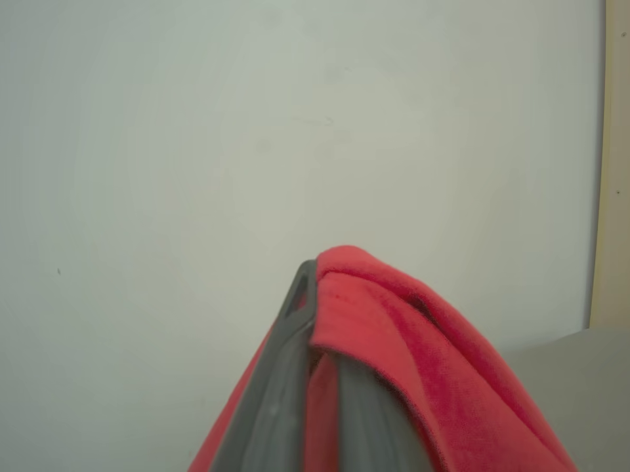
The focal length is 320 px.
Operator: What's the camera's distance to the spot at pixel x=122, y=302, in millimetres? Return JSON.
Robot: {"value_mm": 474}
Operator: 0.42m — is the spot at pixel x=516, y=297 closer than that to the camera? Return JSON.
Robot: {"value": false}
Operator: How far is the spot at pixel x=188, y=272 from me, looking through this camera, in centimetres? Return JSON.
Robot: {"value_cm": 49.8}
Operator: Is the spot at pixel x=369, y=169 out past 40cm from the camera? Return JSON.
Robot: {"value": true}
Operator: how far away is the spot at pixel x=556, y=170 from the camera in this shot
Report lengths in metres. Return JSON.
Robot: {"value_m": 0.669}
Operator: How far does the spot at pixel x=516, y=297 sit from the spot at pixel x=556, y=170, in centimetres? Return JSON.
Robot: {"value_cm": 28.8}
